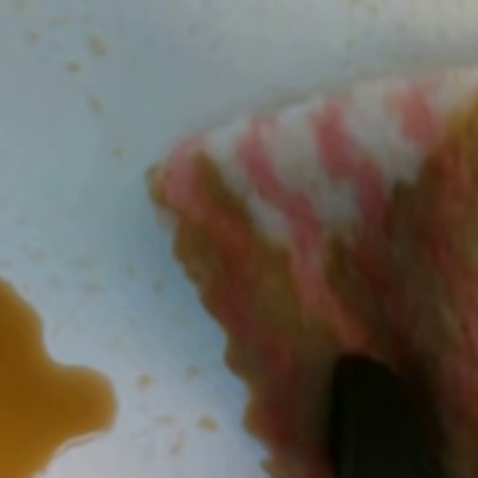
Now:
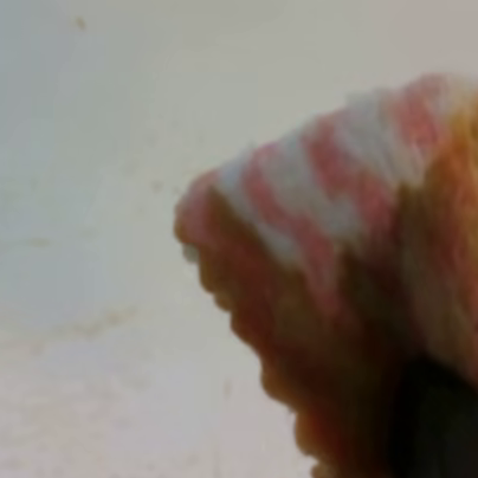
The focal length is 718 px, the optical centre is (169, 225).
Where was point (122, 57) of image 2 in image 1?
out of view
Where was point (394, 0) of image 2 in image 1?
out of view
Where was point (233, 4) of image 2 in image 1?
out of view
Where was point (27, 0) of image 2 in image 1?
out of view
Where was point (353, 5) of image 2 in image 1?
out of view
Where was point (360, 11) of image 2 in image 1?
out of view
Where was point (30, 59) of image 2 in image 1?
out of view
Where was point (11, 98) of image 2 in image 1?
out of view
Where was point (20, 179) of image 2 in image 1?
out of view
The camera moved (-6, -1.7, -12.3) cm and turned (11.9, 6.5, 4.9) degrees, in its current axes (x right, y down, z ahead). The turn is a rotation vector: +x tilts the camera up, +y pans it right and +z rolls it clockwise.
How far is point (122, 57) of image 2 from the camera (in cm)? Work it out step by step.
Same point in image 1: out of view, so can't triangulate
Depth ≈ 28.1 cm
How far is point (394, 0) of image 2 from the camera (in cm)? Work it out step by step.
Same point in image 1: out of view, so can't triangulate
Depth ≈ 29.0 cm
